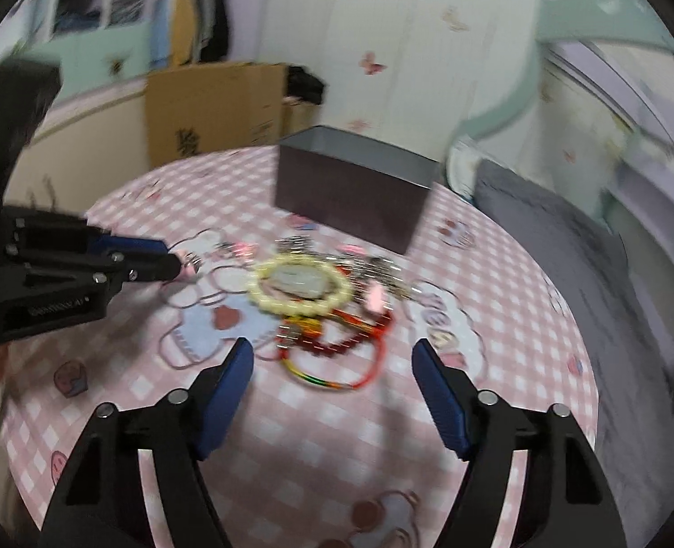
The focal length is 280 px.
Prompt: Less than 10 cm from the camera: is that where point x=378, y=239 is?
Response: No

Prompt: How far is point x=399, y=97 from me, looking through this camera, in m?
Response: About 1.153 m from the camera.

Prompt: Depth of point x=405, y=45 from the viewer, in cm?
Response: It's 95.7 cm away.

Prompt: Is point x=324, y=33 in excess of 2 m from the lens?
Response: No

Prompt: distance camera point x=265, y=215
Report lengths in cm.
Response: The camera is 24.9 cm from point x=265, y=215.

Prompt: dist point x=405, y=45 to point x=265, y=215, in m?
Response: 1.318 m or so.

